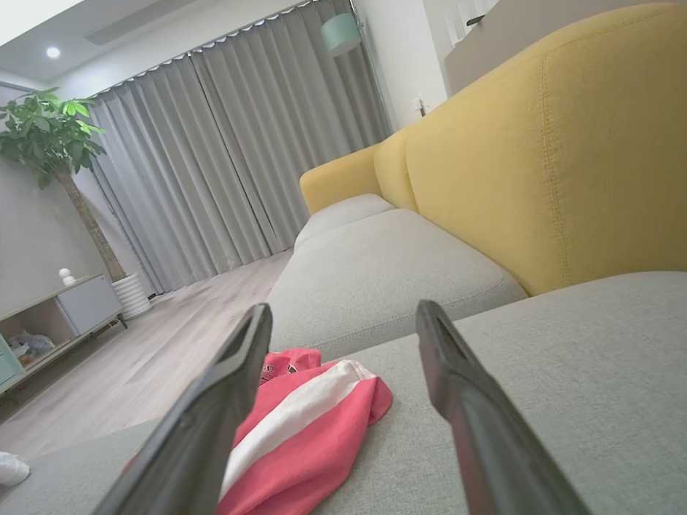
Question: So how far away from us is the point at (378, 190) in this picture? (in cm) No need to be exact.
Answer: Depth: 278 cm.

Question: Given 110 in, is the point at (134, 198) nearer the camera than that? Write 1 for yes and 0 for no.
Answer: 0

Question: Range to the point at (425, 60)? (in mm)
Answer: 1860 mm or so.

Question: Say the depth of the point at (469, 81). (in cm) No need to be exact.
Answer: It's roughly 147 cm from the lens.

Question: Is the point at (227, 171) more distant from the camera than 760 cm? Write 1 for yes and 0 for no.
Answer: 0

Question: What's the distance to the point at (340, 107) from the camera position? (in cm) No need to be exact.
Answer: I'd estimate 352 cm.

